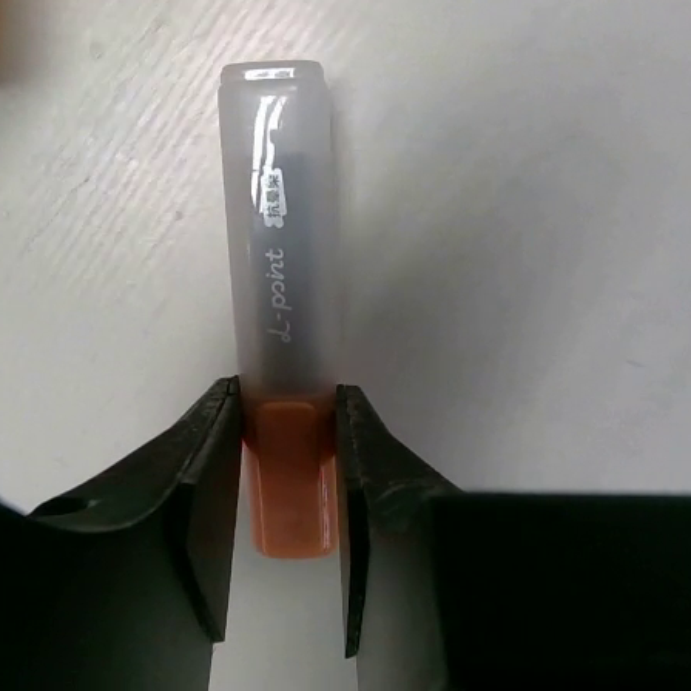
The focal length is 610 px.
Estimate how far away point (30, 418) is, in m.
0.169
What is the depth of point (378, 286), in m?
0.161
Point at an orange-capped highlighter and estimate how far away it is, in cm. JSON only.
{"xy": [273, 104], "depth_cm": 12.3}
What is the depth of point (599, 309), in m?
0.163
